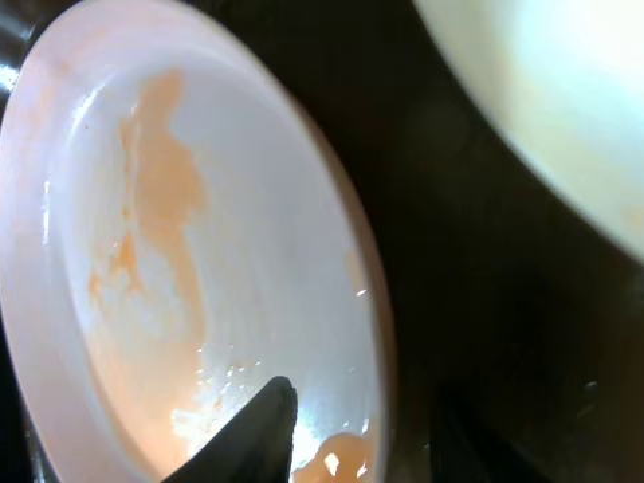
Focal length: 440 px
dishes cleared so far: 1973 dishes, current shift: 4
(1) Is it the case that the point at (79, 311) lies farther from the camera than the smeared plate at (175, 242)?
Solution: Yes
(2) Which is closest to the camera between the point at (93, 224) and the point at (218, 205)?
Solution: point at (218, 205)
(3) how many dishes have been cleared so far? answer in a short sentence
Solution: 1973 dishes have been cleared so far.
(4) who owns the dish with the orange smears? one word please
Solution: unknown
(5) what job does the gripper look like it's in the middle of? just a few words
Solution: probably clearing or washing dishes
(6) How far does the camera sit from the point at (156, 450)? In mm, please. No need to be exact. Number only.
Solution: 161
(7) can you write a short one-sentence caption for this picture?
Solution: a white dish streaked with orange sauce sits on a dark surface near the dark tips of a gripper.
